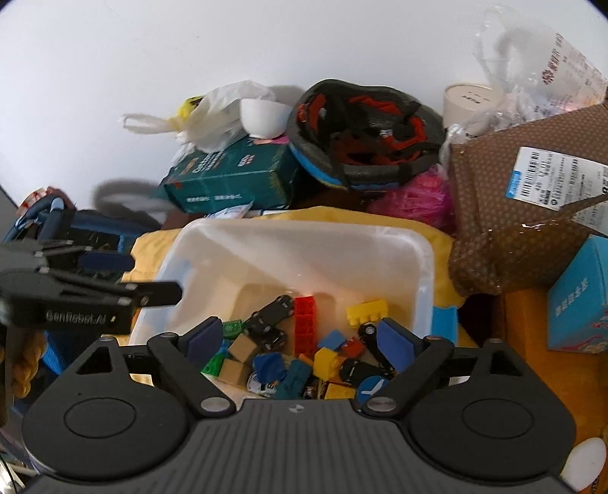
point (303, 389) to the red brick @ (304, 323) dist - 8.3cm
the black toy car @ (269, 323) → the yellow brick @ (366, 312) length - 12.3cm
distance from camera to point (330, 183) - 42.2cm
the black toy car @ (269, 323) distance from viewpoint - 35.4cm
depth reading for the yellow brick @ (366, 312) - 32.3cm
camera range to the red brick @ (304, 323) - 34.4cm
